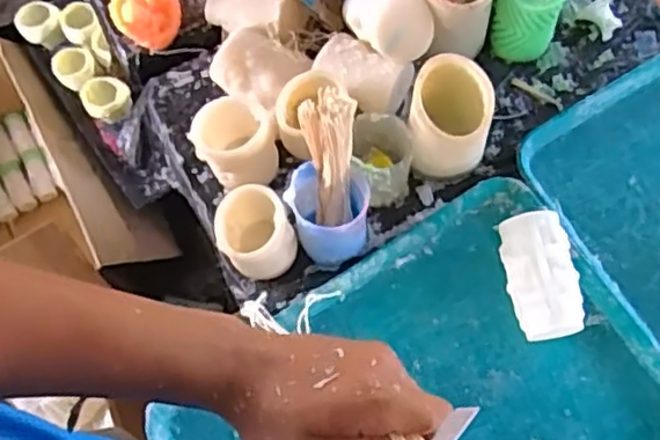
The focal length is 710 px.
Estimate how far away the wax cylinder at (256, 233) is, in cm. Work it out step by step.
Endpoints: (255, 184), (255, 281)
Real size ≈ 9.3 cm
Size in the image = 281 − 184 = 97 px
Depth = focal length × real size ÷ size in the image = 710 × 9.3 ÷ 97 = 68.1 cm
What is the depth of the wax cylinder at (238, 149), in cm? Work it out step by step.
Endpoints: (226, 96), (226, 192)
Real size ≈ 9.7 cm
Size in the image = 192 − 96 = 96 px
Depth = focal length × real size ÷ size in the image = 710 × 9.7 ÷ 96 = 71.7 cm
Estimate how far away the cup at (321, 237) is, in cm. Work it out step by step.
Endpoints: (312, 164), (313, 262)
Real size ≈ 9.5 cm
Size in the image = √((313 − 312)² + (262 − 164)²) = 98 px
Depth = focal length × real size ÷ size in the image = 710 × 9.5 ÷ 98 = 68.8 cm
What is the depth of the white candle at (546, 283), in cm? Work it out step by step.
Endpoints: (528, 211), (554, 339)
Real size ≈ 12.9 cm
Size in the image = √((554 − 528)² + (339 − 211)²) = 131 px
Depth = focal length × real size ÷ size in the image = 710 × 12.9 ÷ 131 = 69.9 cm
